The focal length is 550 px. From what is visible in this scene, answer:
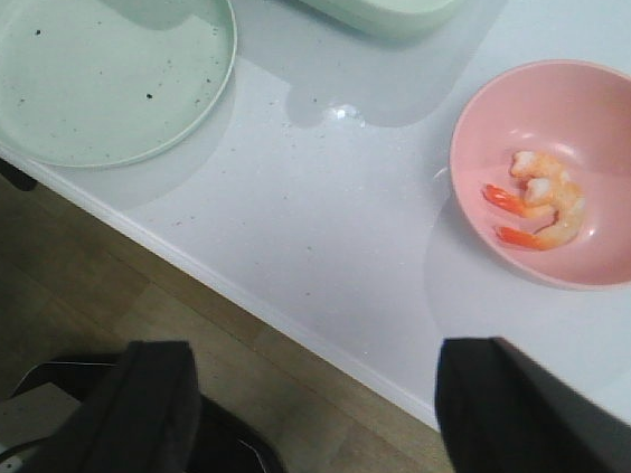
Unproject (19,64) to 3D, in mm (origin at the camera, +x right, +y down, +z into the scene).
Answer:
(-206, -120, 382)

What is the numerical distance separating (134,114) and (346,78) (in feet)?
0.48

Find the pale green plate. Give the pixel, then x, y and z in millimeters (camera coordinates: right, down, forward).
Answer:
(88,60), at (-158, -122, 383)

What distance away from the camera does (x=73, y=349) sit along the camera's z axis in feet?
3.63

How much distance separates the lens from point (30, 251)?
1169 millimetres

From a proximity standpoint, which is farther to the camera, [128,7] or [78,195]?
[128,7]

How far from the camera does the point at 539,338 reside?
1.089 ft

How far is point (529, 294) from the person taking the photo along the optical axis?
1.116 ft

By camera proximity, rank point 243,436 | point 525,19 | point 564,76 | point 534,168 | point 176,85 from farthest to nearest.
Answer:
point 243,436 > point 525,19 > point 176,85 > point 534,168 > point 564,76

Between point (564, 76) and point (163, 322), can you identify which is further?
point (163, 322)

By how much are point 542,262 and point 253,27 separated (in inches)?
9.92

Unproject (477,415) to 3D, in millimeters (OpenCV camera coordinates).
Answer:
(26, 29, 91)

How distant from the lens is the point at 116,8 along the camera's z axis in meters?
0.40

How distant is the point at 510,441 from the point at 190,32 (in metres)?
0.37

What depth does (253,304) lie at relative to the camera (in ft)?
1.10

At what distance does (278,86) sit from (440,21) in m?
0.11

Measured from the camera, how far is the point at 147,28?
39.0 cm

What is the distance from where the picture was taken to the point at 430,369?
32.6 centimetres
